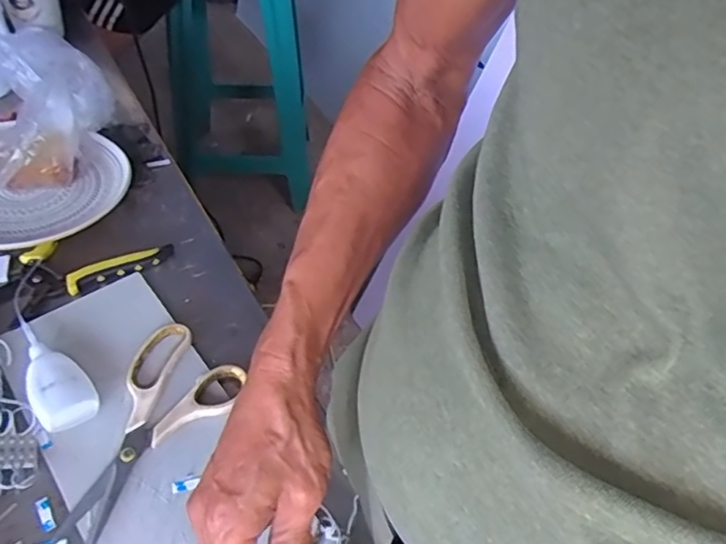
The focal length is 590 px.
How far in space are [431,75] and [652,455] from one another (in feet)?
0.890

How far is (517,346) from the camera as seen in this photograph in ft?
0.763

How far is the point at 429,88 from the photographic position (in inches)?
15.62

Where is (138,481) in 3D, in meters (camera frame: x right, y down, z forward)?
(-0.167, 0.156, 0.432)

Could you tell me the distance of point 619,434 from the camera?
212 millimetres

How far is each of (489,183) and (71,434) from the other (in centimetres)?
37.8

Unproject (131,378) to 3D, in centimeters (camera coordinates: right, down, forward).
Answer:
(-19.1, 8.8, 47.9)

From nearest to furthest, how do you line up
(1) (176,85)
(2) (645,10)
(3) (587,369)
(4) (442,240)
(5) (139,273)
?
(2) (645,10) < (3) (587,369) < (4) (442,240) < (5) (139,273) < (1) (176,85)

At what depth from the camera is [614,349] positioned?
0.729 feet

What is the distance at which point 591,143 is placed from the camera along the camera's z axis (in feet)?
0.658

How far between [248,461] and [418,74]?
261 mm

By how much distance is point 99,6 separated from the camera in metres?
1.159

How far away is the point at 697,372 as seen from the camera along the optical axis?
207 millimetres

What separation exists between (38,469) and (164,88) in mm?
1268

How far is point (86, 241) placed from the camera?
1.923ft

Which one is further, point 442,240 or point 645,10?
point 442,240

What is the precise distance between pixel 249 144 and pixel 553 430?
192.5cm

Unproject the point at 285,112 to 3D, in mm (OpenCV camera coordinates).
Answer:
(-212, -434, 1586)

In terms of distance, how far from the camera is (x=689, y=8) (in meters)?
0.160

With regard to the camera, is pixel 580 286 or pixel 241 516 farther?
pixel 241 516

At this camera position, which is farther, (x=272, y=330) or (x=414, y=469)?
(x=272, y=330)

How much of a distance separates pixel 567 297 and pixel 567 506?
0.078 meters

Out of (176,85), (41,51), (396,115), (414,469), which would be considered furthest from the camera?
(176,85)
